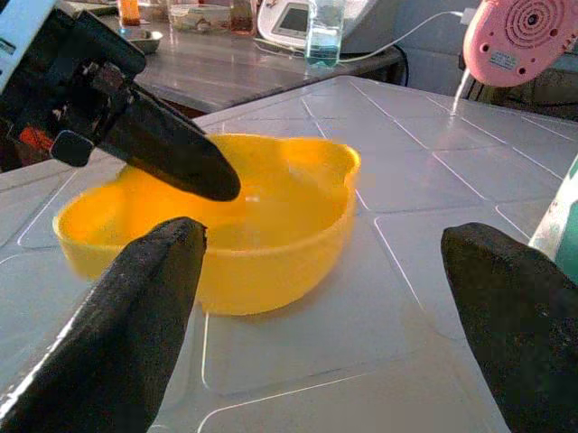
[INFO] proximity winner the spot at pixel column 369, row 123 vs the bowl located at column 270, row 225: the bowl located at column 270, row 225
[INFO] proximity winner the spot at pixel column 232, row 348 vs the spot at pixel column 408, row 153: the spot at pixel column 232, row 348
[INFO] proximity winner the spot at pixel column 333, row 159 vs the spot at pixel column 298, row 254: the spot at pixel column 298, row 254
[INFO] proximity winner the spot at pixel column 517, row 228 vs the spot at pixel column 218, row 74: the spot at pixel column 517, row 228
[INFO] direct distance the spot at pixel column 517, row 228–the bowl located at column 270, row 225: 17.8 cm
